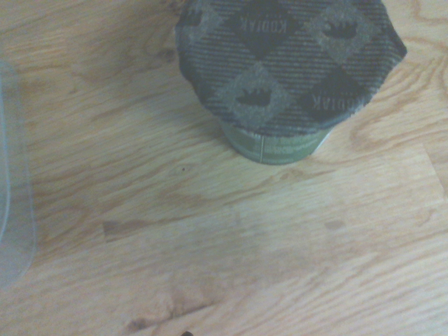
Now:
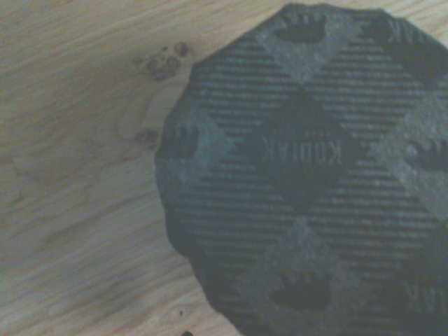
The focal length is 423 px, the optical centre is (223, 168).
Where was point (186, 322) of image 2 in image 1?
[186, 175]
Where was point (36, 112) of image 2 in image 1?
[89, 34]
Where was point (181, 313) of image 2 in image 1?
[183, 169]
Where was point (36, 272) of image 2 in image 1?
[84, 138]
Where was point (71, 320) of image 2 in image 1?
[107, 171]
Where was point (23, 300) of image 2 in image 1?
[74, 154]
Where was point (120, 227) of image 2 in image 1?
[143, 113]
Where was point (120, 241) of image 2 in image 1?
[143, 121]
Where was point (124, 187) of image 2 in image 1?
[148, 87]
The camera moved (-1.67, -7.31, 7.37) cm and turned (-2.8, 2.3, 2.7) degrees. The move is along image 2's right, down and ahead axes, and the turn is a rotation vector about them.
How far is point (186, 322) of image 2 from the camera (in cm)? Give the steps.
Same point in image 1: (186, 175)
Lens distortion: small
Corrected for the turn = (186, 175) rotated by (2.8, -2.3, -2.7) degrees = (169, 156)
Shift in y = 156 − 322 = -166 px
Pixels from centre = 156 − 168 = -12 px
Depth = (focal length × move down − pixels from centre × move ahead) ÷ shift = (423 × (-7.31) − (-12) × 7.37) ÷ (-166) = (-3092.13 − (-88.44)) ÷ (-166) = -3003.69 ÷ (-166) = 18.1 cm
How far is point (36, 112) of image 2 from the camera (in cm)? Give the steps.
Same point in image 1: (89, 34)
Lens distortion: small
Corrected for the turn = (89, 34) rotated by (2.8, -2.3, -2.7) degrees = (61, 16)
Shift in y = 16 − 112 = -96 px
Pixels from centre = 16 − 168 = -152 px
Depth = (focal length × move down − pixels from centre × move ahead) ÷ shift = (423 × (-7.31) − (-152) × 7.37) ÷ (-96) = (-3092.13 − (-1120.24)) ÷ (-96) = -1971.89 ÷ (-96) = 20.5 cm
